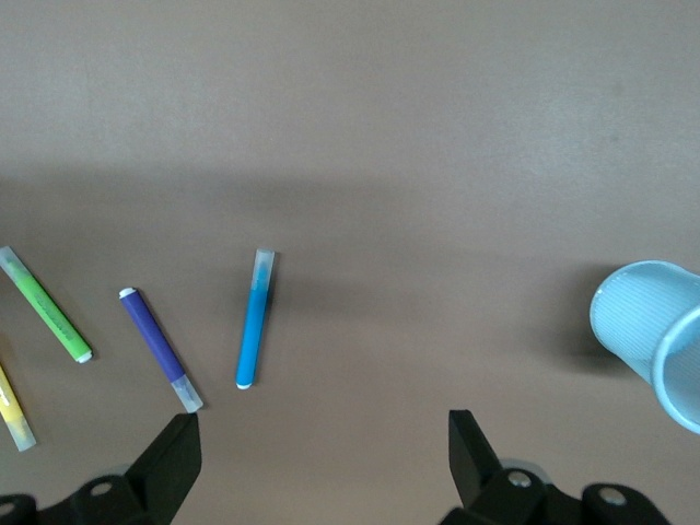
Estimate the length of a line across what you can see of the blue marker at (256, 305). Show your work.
Actual span ≈ 13.1 cm
Opposite edges: (243, 389), (266, 250)
Span in the image = √((266 - 243)² + (389 - 250)²) = 141 px
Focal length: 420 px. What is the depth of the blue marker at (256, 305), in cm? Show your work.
Distance from the camera = focal length · actual span / span in the image = 420 · 13.1 / 141 = 39.0 cm
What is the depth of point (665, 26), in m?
0.285
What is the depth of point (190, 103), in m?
0.348
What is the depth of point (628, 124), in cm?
30.1
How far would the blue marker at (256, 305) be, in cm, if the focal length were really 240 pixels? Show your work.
Distance from the camera = focal length · actual span / span in the image = 240 · 13.1 / 141 = 22.3 cm
